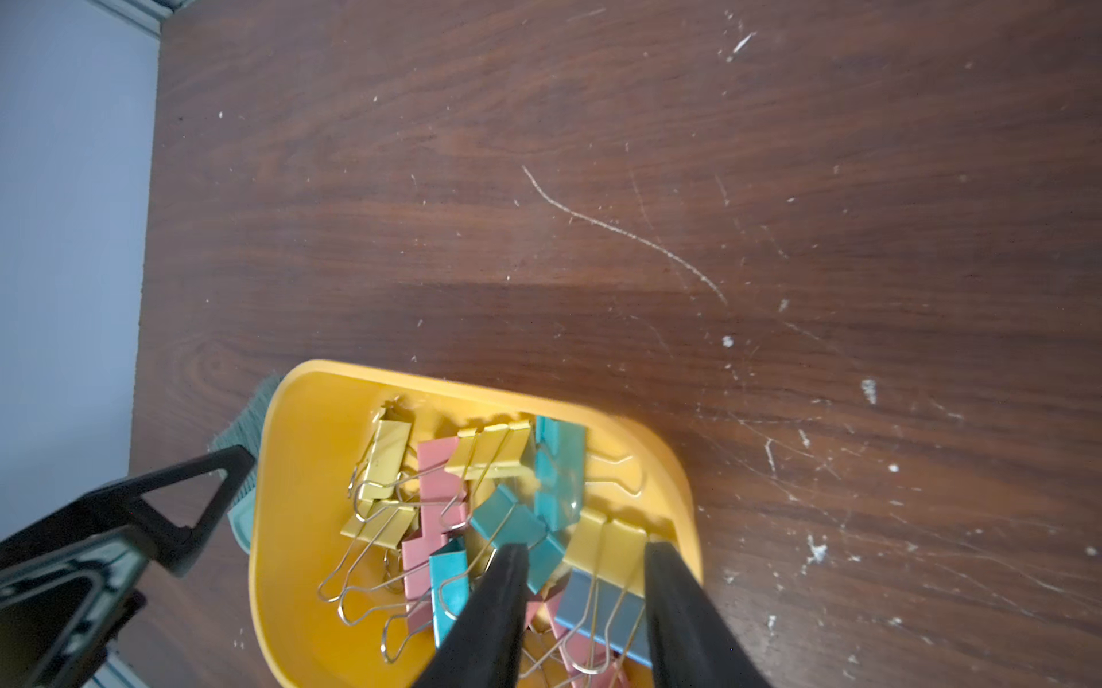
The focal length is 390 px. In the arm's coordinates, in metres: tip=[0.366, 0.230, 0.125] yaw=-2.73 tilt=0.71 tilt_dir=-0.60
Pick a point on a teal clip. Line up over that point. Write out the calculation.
Teal clip: pixel (560, 438)
Going straight down, the gripper lands at: (655, 482)
Error right in the image ≈ -0.046 m
Error up in the image ≈ 0.019 m
Image right, in the arm's axes = (cos(yaw), sin(yaw)) = (cos(-2.73), sin(-2.73)) = (-0.916, -0.400)
Image up, in the arm's axes = (-sin(yaw), cos(yaw)) = (0.400, -0.916)
Move = error right × image right + error up × image up = -0.046 × (-0.916, -0.400) + 0.019 × (0.400, -0.916) = (0.050, 0.001) m
Target = tip + move = (0.366, 0.230) + (0.050, 0.001) = (0.416, 0.231) m
Length of the move = √(0.050² + 0.001²) = 0.050 m
Lined up to begin with (within 0.02 m)? 0.050 ≥ 0.02, so no
